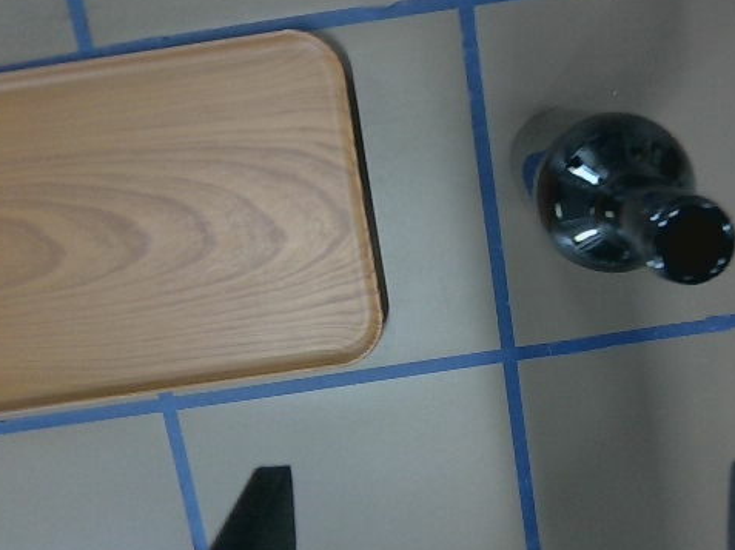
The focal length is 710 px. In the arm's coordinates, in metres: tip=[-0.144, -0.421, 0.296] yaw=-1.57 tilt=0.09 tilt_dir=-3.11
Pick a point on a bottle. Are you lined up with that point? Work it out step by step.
Bottle: at (609, 185)
Where the gripper would land: (469, 225)
Offset right in the picture: about 0.058 m
Offset up in the picture: about 0.045 m
Picture right, in the arm's axes = (cos(yaw), sin(yaw)) = (cos(-1.57), sin(-1.57)) = (0.001, -1.000)
Picture up, in the arm's axes = (-sin(yaw), cos(yaw)) = (1.000, 0.001)
Move = offset right * picture right + offset up * picture up = 0.058 * (0.001, -1.000) + 0.045 * (1.000, 0.001) = (0.045, -0.058) m
New position = tip + move = (-0.144, -0.421) + (0.045, -0.058) = (-0.099, -0.479) m
Distance to move = sqrt(0.045^2 + (-0.058)^2) = 0.073 m
Lined up (within 0.02 m)? 0.073 >= 0.02, so no
